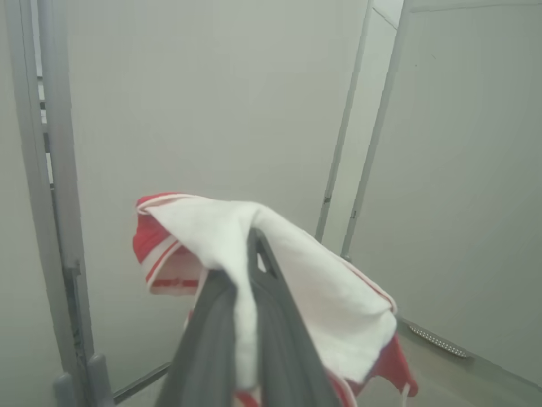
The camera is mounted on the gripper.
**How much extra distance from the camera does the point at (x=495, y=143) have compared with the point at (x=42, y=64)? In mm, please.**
523

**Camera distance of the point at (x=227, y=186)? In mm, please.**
703

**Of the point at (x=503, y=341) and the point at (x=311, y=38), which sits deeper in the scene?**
point at (x=503, y=341)

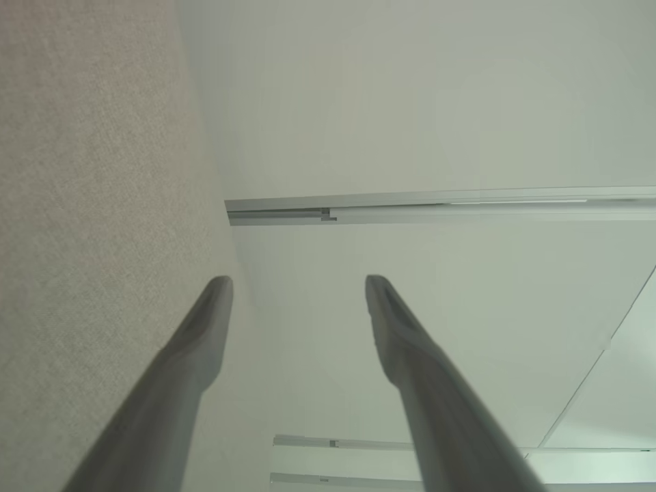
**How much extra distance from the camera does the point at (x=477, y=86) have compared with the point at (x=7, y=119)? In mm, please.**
398

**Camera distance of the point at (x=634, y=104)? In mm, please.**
495

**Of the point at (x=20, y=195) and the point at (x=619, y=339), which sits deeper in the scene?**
point at (x=619, y=339)

